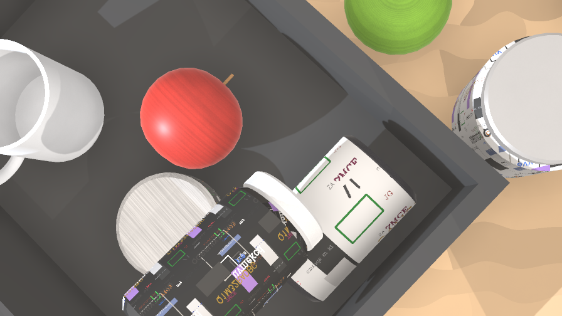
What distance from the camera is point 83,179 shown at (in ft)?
1.87

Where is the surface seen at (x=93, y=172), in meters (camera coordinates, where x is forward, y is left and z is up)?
(0.569, 0.160, -0.013)

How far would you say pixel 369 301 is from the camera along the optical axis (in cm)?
42.1

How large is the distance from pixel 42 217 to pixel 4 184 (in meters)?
0.05

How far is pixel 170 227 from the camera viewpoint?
0.52 m

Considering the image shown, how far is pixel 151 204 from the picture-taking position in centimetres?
52.5

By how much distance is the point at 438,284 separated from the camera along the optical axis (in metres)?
0.53

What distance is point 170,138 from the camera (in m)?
0.49

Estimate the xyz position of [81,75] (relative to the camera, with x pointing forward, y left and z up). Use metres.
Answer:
(0.558, 0.167, 0.069)

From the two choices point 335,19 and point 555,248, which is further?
point 335,19

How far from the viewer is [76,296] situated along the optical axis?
0.55 m

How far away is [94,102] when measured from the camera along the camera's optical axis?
552 millimetres

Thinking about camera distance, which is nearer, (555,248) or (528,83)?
(528,83)

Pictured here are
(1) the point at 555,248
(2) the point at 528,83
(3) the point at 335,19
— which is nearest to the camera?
(2) the point at 528,83

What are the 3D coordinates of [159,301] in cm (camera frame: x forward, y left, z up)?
(39.3, 7.1, -8.4)

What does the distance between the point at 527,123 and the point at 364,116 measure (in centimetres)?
16.1

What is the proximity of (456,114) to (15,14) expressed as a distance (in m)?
0.38

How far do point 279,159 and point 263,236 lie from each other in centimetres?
15.2

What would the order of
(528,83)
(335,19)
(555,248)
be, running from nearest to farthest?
(528,83), (555,248), (335,19)

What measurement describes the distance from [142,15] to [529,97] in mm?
329

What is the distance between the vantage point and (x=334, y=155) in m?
0.49

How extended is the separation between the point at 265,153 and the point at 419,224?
13.8 centimetres
